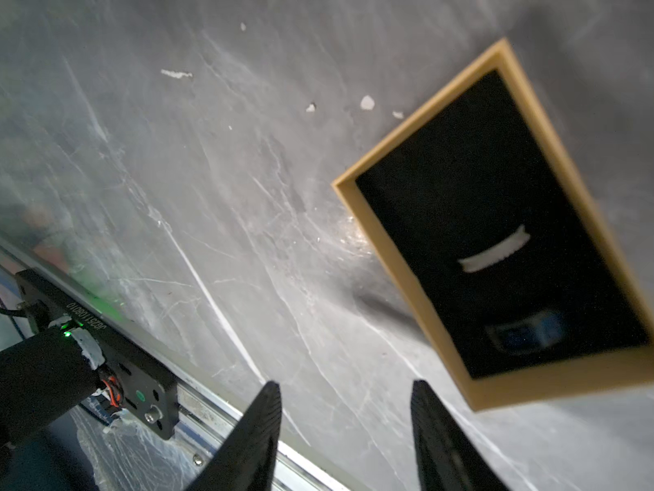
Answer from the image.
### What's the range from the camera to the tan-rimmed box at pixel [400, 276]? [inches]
3.7in from the camera.

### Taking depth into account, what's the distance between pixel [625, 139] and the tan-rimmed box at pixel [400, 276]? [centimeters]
The distance is about 6.7cm.

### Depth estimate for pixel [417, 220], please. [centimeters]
Somewhere near 9.6cm.

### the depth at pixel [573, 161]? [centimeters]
It's roughly 7.2cm from the lens.

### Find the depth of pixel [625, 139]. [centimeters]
Estimated at 6.6cm.

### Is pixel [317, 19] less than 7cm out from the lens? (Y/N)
N

